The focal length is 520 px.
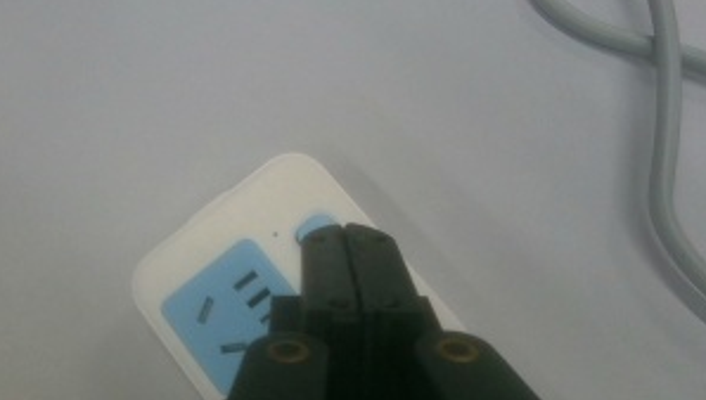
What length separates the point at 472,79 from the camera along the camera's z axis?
20.6 cm

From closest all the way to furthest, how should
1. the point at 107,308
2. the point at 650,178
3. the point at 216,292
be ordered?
the point at 216,292 < the point at 107,308 < the point at 650,178

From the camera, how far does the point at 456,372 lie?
6.8 cm

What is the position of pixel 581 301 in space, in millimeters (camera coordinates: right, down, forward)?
(78, 35, 185)

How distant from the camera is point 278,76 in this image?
0.200 m

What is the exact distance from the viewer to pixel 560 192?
0.195 m

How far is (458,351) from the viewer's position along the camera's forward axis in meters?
0.074

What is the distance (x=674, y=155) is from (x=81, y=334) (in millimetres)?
217

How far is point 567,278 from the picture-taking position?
7.35 inches

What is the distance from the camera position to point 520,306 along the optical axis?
18.3 cm

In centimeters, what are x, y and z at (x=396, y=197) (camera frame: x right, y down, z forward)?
(1.5, -0.1, 19.0)

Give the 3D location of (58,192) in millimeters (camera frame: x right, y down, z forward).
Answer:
(-109, -3, 180)

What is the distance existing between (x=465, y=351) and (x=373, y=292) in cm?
2.0

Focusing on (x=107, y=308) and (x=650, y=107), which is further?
(x=650, y=107)

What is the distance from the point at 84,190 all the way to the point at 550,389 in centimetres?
17.8

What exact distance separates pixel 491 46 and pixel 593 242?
8.4 centimetres

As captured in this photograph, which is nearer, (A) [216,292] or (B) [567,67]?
(A) [216,292]

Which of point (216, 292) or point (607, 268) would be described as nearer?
point (216, 292)

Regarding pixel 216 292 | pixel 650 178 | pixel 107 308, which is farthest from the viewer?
pixel 650 178

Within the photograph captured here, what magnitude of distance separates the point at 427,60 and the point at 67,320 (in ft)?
0.539

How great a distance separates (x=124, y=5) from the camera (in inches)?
8.04

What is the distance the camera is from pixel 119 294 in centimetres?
17.2

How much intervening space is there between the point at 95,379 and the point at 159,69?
11.8 cm
